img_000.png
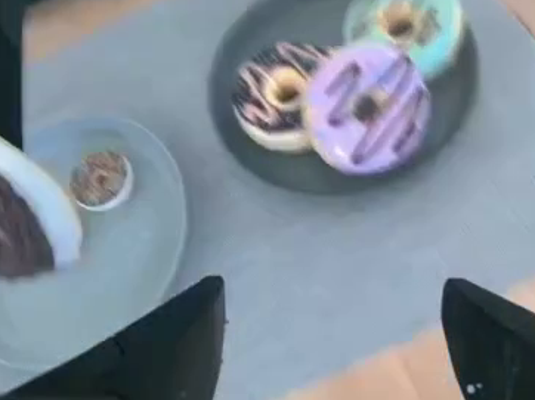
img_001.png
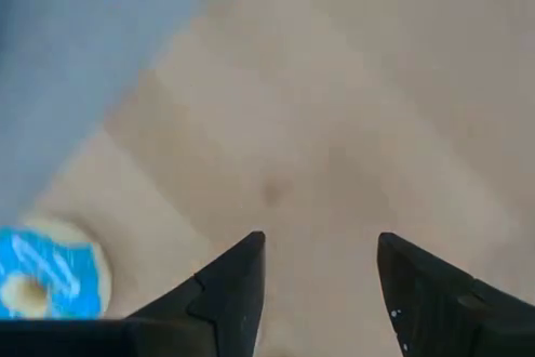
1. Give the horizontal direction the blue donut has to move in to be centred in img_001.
Right.
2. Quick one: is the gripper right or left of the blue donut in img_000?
Left.
